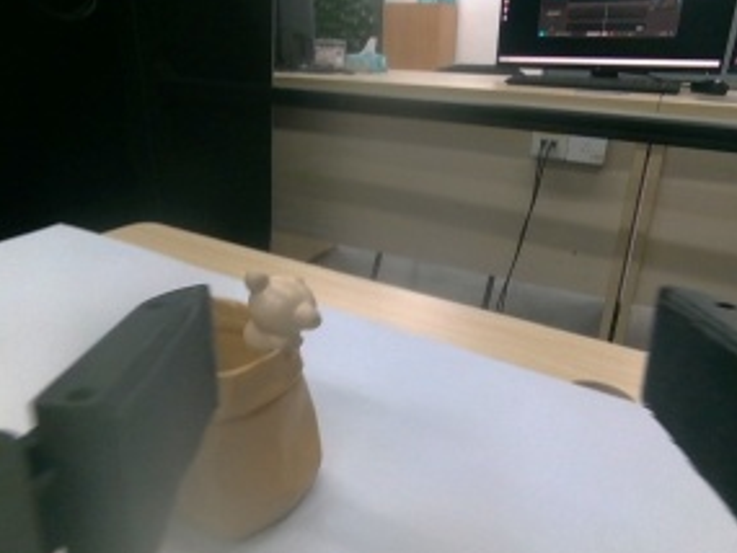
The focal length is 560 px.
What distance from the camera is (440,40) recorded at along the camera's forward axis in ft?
10.059

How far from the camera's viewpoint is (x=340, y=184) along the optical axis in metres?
1.713

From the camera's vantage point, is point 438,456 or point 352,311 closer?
point 438,456

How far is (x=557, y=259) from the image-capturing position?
144.1 cm

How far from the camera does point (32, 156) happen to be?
4.024 feet

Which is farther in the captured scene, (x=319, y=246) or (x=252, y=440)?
(x=319, y=246)

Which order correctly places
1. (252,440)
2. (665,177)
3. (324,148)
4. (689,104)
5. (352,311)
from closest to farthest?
(252,440), (352,311), (689,104), (665,177), (324,148)

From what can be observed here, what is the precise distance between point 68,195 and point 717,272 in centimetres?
148.6

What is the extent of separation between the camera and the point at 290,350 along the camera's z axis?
8.94 inches

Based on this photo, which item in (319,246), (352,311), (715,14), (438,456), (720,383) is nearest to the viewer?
(720,383)

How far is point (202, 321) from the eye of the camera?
0.299ft

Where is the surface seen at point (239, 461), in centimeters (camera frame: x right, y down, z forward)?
(-5.0, 7.1, 21.6)

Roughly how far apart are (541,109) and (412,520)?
0.913 m

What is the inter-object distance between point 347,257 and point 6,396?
6.029 ft

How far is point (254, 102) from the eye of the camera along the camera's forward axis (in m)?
1.309

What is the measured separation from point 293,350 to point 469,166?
51.76 inches

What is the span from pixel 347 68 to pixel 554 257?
964 millimetres

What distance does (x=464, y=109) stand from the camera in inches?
42.18

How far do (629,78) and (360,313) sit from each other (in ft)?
4.575

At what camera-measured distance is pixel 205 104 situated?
1334mm

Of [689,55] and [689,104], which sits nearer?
[689,104]

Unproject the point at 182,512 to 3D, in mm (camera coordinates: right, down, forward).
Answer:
(-75, 96, 228)

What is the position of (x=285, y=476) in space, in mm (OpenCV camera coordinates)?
(-34, 83, 232)
